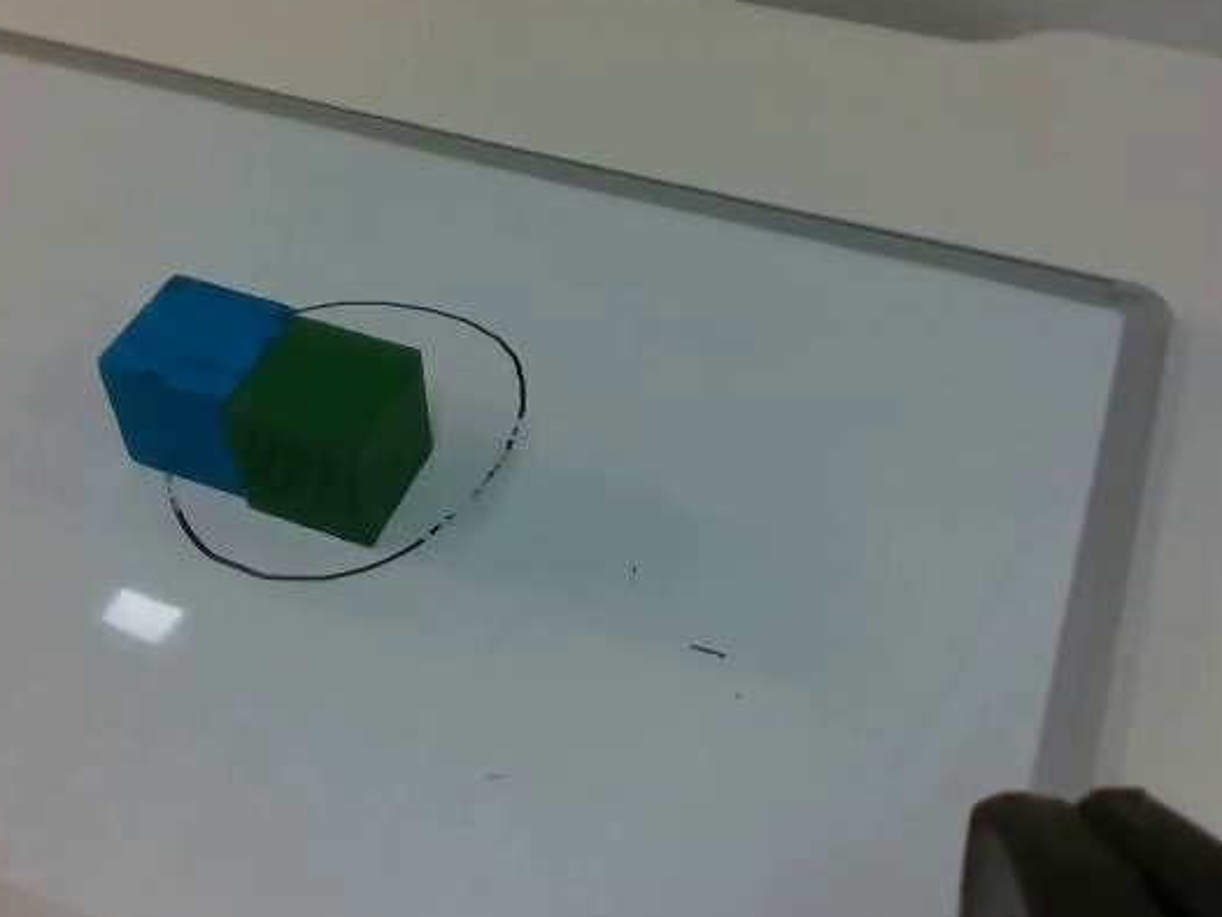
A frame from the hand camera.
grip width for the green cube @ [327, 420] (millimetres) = 70
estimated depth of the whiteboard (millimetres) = 417
